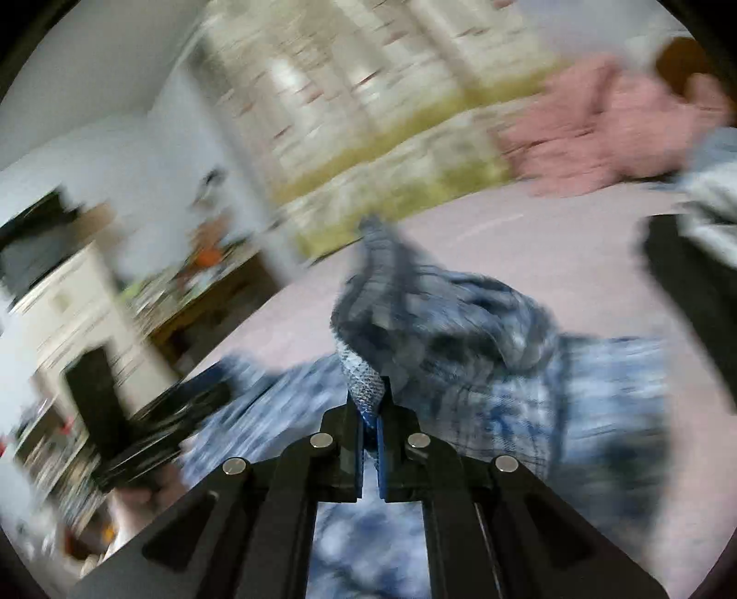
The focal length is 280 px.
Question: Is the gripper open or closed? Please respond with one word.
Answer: Closed

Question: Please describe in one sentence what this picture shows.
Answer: A gripper holds up part of a blue and white plaid garment over a pale pink bed, with a patterned curtain and cluttered furniture in the background.

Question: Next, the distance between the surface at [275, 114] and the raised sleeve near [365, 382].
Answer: about 143.8 centimeters

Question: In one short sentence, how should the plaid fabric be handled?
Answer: It should be kept firmly pinched and lifted slowly so that it does not slip or snag.

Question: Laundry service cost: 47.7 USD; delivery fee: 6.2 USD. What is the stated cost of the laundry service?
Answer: 47.7 USD

